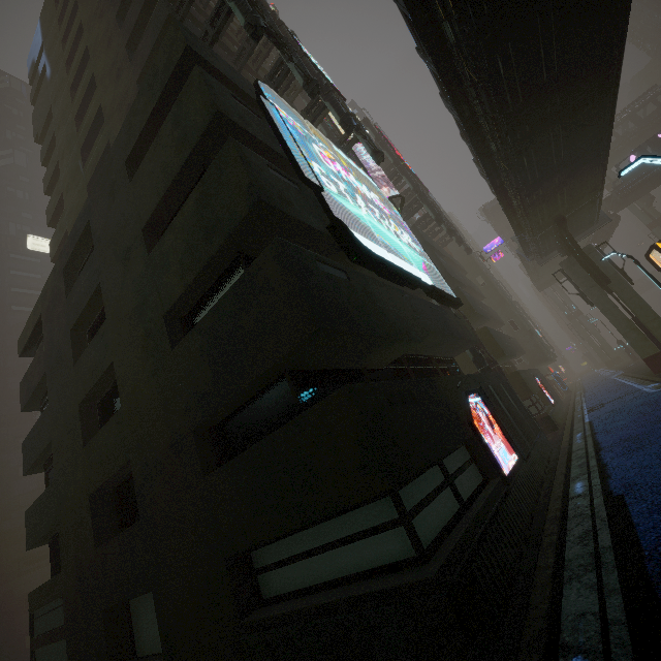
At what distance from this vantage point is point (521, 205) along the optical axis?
1886cm

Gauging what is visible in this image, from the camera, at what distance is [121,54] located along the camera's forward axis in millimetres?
15516

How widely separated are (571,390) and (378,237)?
4304 cm

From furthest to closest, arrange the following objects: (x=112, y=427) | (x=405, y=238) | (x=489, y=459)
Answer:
(x=405, y=238), (x=112, y=427), (x=489, y=459)

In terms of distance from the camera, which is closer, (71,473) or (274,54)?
(71,473)

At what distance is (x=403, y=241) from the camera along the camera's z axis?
545 inches

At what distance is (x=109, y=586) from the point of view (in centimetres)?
873

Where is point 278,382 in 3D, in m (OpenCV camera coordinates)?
(-1.00, 1.00, 6.36)

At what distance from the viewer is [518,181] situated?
16.2m

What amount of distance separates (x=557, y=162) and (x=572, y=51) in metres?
6.25

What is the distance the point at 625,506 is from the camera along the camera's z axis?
5883 millimetres

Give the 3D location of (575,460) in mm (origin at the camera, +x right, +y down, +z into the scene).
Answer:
(7665, 4051, 10328)

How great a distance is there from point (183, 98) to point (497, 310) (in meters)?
35.4

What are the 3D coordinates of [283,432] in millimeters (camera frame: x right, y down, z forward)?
(-781, 1692, 5496)

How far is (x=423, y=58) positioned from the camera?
12.8 meters

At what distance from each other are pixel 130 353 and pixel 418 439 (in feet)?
26.2

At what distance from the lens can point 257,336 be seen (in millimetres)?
6074

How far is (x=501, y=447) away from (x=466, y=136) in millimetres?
16094

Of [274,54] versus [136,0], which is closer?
[136,0]

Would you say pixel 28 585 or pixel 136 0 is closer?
pixel 136 0

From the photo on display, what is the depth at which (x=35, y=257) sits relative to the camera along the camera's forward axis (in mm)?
48156

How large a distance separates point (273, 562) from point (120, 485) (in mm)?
6862

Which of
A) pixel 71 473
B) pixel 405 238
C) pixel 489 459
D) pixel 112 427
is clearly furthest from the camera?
pixel 405 238
